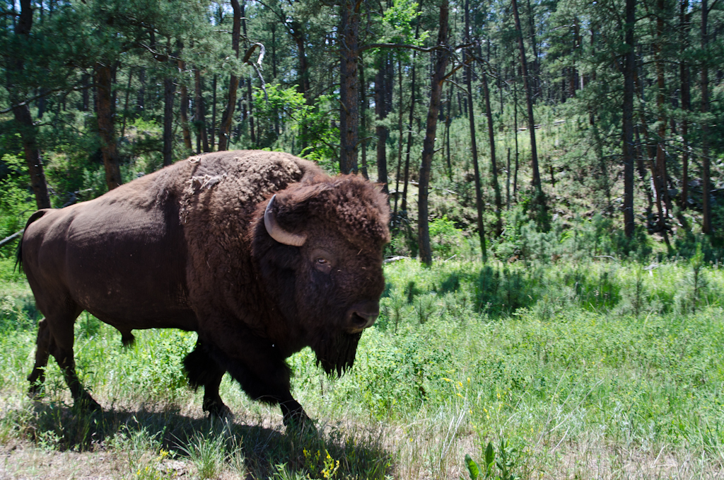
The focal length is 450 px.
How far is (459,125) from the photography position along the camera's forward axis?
136 ft

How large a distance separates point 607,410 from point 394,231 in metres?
23.8

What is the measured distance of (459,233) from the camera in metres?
28.7

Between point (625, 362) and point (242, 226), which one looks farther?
point (625, 362)

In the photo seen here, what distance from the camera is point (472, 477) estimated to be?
9.51 feet

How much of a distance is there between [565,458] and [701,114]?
74.1 ft

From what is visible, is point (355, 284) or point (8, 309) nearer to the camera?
point (355, 284)

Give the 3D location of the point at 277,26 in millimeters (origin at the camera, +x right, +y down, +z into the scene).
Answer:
(-6209, -15665, 33375)

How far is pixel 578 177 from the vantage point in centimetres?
3412

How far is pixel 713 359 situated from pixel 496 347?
9.56ft

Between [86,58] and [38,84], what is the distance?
1.05 m

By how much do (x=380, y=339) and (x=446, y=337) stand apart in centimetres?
117

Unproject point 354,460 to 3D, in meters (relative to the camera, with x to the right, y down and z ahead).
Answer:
(-0.05, 1.60, 3.30)

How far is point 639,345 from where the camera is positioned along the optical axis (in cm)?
713

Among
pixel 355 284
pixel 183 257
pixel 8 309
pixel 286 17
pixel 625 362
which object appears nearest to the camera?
pixel 355 284

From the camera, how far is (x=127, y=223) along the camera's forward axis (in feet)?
13.8

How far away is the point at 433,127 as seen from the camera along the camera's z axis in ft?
57.3

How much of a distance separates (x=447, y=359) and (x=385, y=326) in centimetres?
365

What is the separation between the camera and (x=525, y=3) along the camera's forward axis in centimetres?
3556

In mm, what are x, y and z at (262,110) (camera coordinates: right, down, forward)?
(-3742, -4888, 17109)

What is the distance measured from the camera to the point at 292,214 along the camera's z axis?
141 inches

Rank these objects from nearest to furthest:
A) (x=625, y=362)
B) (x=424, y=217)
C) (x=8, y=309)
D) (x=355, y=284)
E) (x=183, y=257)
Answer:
(x=355, y=284) < (x=183, y=257) < (x=625, y=362) < (x=8, y=309) < (x=424, y=217)
